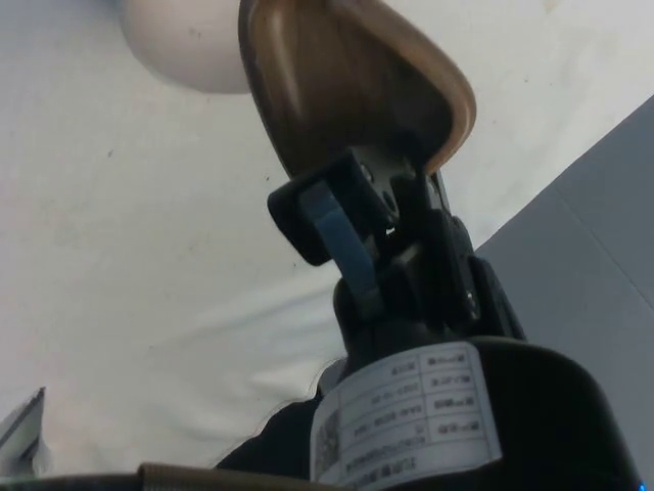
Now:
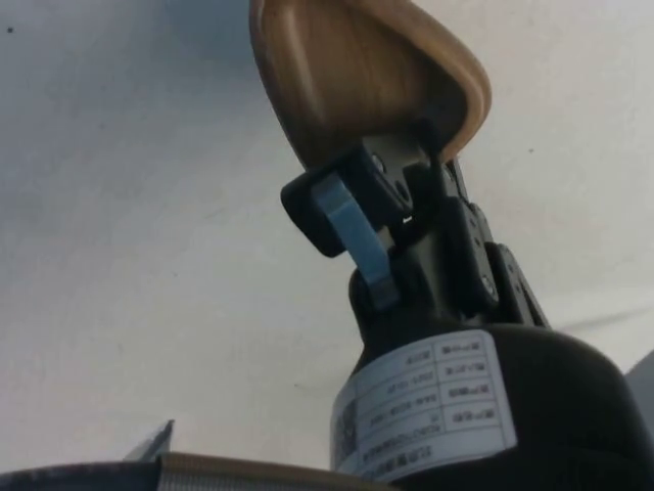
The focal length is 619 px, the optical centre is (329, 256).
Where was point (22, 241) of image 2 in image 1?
out of view
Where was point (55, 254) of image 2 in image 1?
out of view
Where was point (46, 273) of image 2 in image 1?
out of view
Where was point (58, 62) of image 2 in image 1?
out of view
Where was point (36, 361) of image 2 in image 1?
out of view
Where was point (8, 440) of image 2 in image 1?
out of view
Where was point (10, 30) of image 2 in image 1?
out of view
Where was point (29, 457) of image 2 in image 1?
out of view
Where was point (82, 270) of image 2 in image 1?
out of view
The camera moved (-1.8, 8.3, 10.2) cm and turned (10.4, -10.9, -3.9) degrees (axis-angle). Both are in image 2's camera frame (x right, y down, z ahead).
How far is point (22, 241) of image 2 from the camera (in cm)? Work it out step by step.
In image 1: out of view, so can't triangulate
Depth ≈ 33.6 cm
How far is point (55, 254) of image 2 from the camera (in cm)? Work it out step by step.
In image 1: out of view, so can't triangulate
Depth ≈ 34.8 cm
